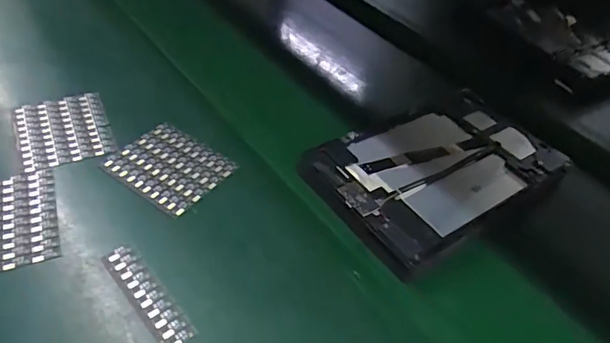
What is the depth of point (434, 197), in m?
0.477
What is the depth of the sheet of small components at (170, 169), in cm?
46.1
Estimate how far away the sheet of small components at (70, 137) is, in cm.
48.8
